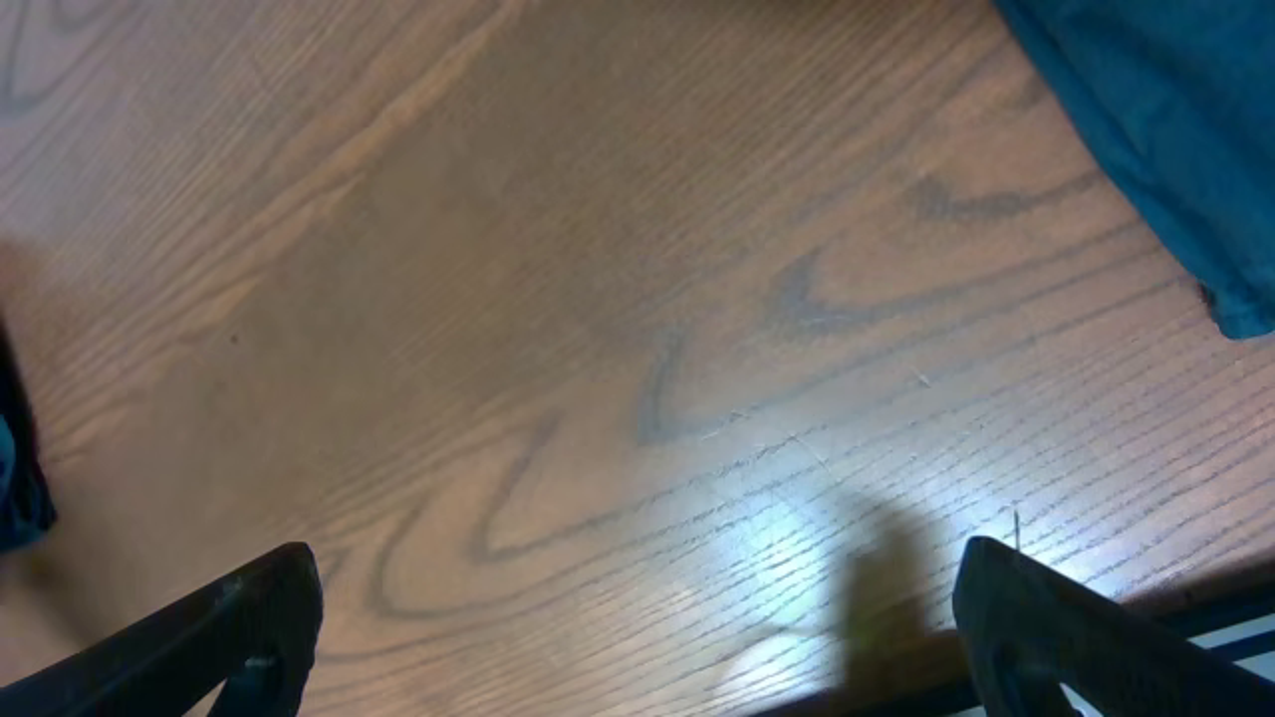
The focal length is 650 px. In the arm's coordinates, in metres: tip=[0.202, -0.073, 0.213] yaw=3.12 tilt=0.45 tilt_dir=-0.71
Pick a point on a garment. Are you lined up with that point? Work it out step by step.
Garment: pixel (1158, 68)
Spot straight below the gripper: (800, 363)
Error right in the picture: about 0.124 m
Error up in the picture: about 0.119 m
Picture right, in the arm's axes = (cos(yaw), sin(yaw)) = (cos(3.12), sin(3.12)) = (-1.000, 0.022)
Picture up, in the arm's axes = (-sin(yaw), cos(yaw)) = (-0.022, -1.000)
Move = error right * picture right + error up * picture up = 0.124 * (-1.000, 0.022) + 0.119 * (-0.022, -1.000) = (-0.127, -0.116) m
New position = tip + move = (0.202, -0.073) + (-0.127, -0.116) = (0.075, -0.189) m
Length of the move = sqrt((-0.127)^2 + (-0.116)^2) = 0.172 m
Lined up (within 0.02 m)? 0.172 >= 0.02, so no
